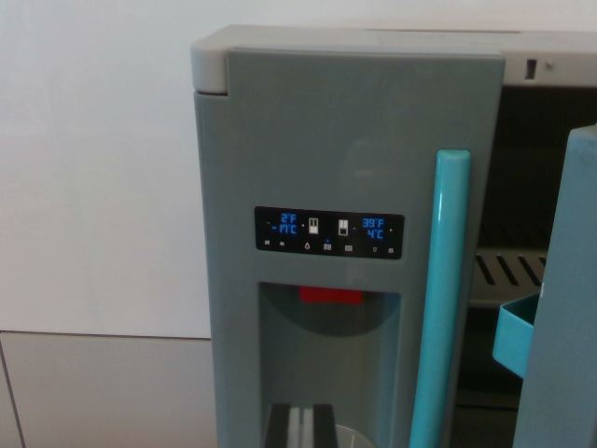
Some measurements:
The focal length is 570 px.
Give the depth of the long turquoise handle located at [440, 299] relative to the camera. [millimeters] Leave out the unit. 337
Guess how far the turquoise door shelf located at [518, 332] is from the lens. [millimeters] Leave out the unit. 321
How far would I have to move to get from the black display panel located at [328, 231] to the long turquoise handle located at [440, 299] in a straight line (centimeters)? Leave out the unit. 7.7
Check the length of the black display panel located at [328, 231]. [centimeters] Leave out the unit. 8.9
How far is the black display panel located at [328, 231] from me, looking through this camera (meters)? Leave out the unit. 0.342
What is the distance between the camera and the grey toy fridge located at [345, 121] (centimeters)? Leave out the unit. 31.4
